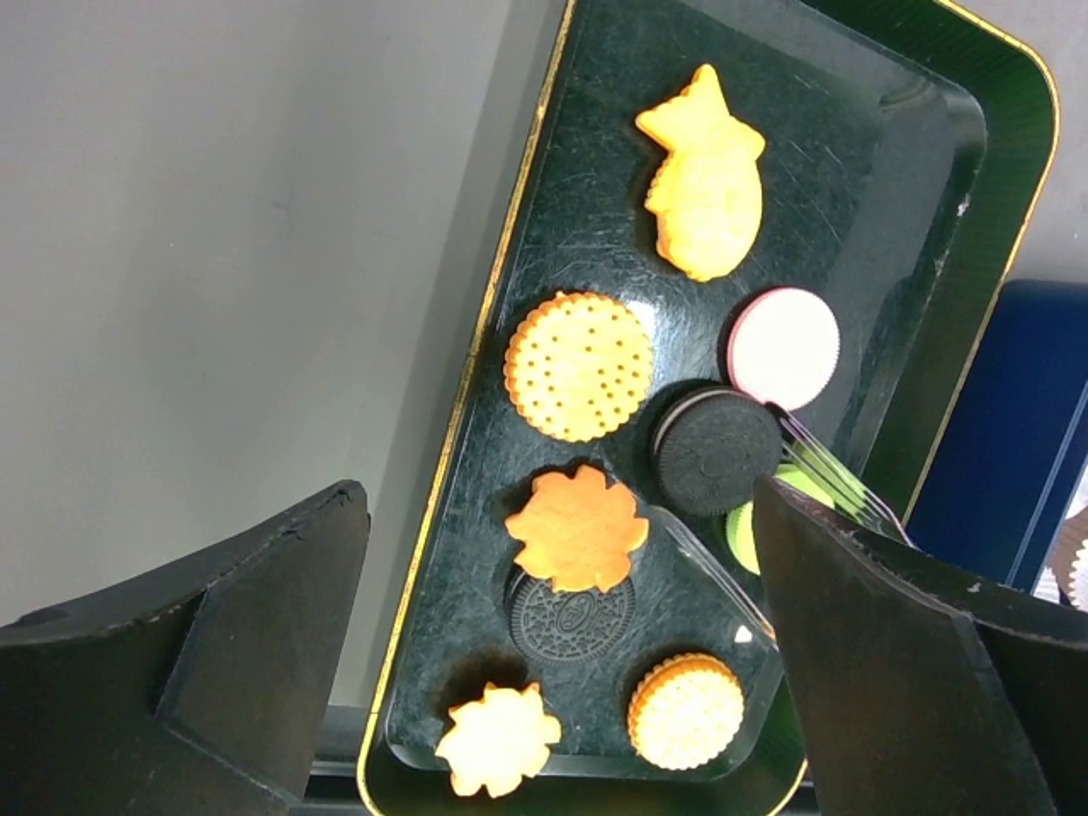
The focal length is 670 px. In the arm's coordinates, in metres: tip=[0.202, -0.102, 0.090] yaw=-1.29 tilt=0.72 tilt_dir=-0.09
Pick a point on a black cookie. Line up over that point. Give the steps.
Black cookie: at (716, 441)
Where the gripper would land: (490, 422)
Offset right in the picture: about 0.075 m
Offset up in the picture: about -0.009 m
Picture right, in the arm's axes = (cos(yaw), sin(yaw)) = (cos(-1.29), sin(-1.29)) = (0.277, -0.961)
Picture up, in the arm's axes = (-sin(yaw), cos(yaw)) = (0.961, 0.277)
Move = offset right * picture right + offset up * picture up = 0.075 * (0.277, -0.961) + (-0.009) * (0.961, 0.277) = (0.012, -0.075) m
Target = tip + move = (0.202, -0.102) + (0.012, -0.075) = (0.214, -0.177) m
Distance to move = sqrt(0.012^2 + (-0.075)^2) = 0.076 m
Lined up to begin with (within 0.02 m)? 0.076 >= 0.02, so no
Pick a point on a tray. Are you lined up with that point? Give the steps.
Tray: at (896, 126)
Where the gripper would land: (490, 422)
Offset right in the picture: about 0.149 m
Offset up in the picture: about 0.099 m
Picture right, in the arm's axes = (cos(yaw), sin(yaw)) = (cos(-1.29), sin(-1.29)) = (0.277, -0.961)
Picture up, in the arm's axes = (-sin(yaw), cos(yaw)) = (0.961, 0.277)
Move = offset right * picture right + offset up * picture up = 0.149 * (0.277, -0.961) + 0.099 * (0.961, 0.277) = (0.136, -0.116) m
Target = tip + move = (0.202, -0.102) + (0.136, -0.116) = (0.338, -0.218) m
Distance to move = sqrt(0.136^2 + (-0.116)^2) = 0.179 m
Lined up (within 0.02 m)? 0.179 >= 0.02, so no
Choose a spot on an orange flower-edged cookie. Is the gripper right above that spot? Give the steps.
Orange flower-edged cookie: at (580, 527)
Where the gripper would land: (490, 422)
Offset right in the picture: about 0.025 m
Offset up in the picture: about -0.034 m
Picture right, in the arm's axes = (cos(yaw), sin(yaw)) = (cos(-1.29), sin(-1.29)) = (0.277, -0.961)
Picture up, in the arm's axes = (-sin(yaw), cos(yaw)) = (0.961, 0.277)
Move = offset right * picture right + offset up * picture up = 0.025 * (0.277, -0.961) + (-0.034) * (0.961, 0.277) = (-0.026, -0.033) m
Target = tip + move = (0.202, -0.102) + (-0.026, -0.033) = (0.176, -0.135) m
Distance to move = sqrt((-0.026)^2 + (-0.033)^2) = 0.042 m
Lined up (within 0.02 m)? 0.042 >= 0.02, so no
